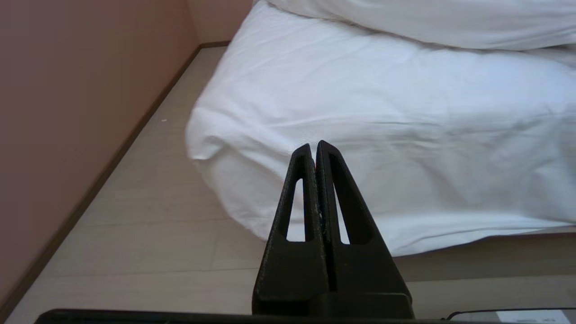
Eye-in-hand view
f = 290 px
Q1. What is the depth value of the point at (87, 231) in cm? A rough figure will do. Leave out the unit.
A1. 104

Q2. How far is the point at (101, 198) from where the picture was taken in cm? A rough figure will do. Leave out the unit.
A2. 117

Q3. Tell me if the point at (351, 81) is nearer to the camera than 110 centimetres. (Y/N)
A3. Y.

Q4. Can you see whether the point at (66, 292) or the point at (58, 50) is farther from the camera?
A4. point at (58, 50)

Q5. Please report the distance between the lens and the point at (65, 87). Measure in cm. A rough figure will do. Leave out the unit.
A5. 109

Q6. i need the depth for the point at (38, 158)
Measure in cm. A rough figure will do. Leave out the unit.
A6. 96

